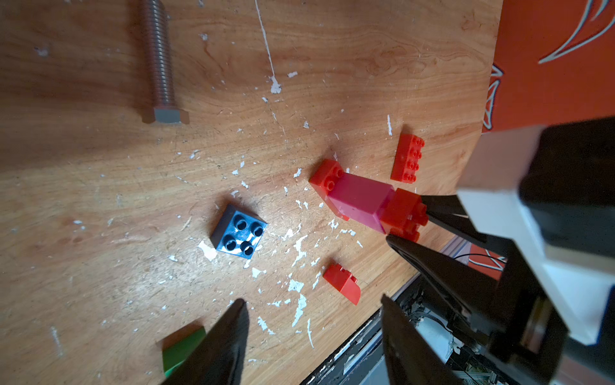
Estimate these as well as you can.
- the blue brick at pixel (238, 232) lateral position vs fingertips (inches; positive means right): -2.2
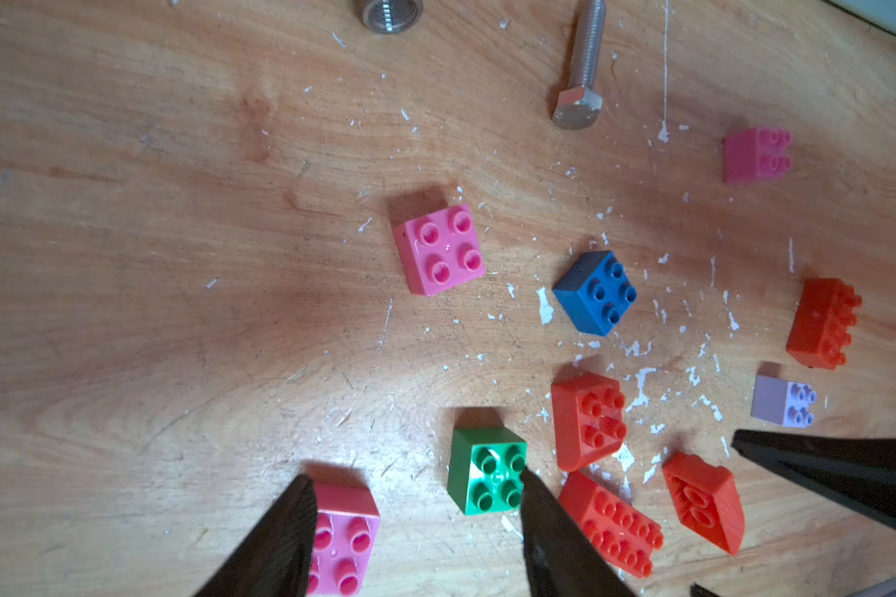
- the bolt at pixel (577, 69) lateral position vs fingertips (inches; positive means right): 3.5
